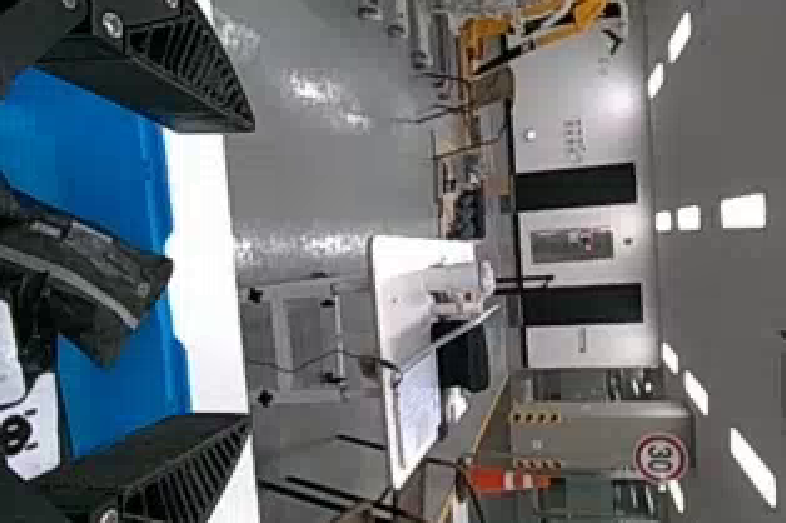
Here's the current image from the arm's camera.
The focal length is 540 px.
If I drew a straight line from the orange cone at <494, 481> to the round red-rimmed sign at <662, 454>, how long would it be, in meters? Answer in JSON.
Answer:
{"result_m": 1.57}
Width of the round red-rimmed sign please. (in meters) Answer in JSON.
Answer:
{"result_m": 0.47}
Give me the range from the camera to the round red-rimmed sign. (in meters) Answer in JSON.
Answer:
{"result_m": 4.93}
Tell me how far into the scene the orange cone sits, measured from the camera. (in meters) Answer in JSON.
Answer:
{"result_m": 4.78}
